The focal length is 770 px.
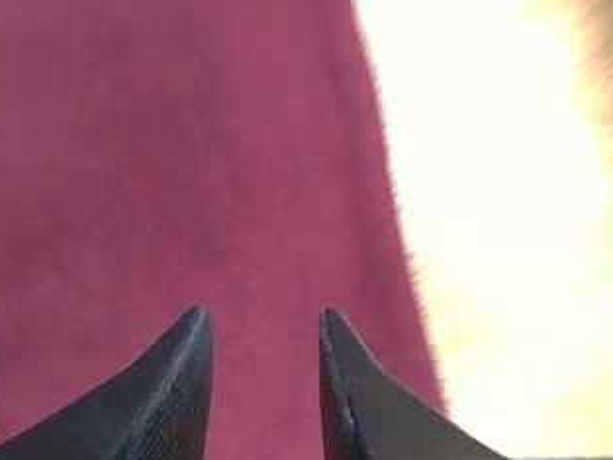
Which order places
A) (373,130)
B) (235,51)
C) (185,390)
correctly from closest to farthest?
(185,390)
(235,51)
(373,130)

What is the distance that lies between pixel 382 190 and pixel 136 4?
9.8cm

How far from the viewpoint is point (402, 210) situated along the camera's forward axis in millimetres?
260

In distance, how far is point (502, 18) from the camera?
10.75 inches

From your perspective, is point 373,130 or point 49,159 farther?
point 373,130

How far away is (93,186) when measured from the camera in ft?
0.672

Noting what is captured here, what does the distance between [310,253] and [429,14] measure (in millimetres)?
90

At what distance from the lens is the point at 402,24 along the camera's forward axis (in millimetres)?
252

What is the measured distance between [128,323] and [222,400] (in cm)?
4.0

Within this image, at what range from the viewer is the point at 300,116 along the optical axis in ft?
0.767

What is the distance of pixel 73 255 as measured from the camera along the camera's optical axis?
0.671ft

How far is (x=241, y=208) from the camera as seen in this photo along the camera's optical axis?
0.228 metres

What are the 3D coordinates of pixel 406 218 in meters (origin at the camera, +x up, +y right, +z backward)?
(0.004, 0.034, -0.262)

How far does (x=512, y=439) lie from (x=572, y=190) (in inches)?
3.94

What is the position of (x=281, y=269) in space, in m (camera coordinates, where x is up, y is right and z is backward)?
(-0.012, -0.008, -0.237)

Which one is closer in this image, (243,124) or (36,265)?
(36,265)

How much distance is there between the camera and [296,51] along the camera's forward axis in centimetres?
23.0

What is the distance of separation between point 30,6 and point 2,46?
12 mm

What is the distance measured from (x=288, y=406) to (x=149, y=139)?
0.095 metres

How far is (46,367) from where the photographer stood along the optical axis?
20.5 cm

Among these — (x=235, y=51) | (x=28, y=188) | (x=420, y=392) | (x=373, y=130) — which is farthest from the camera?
(x=420, y=392)

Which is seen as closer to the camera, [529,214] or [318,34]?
[318,34]

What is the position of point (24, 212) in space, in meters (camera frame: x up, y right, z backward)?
(0.005, -0.073, -0.196)
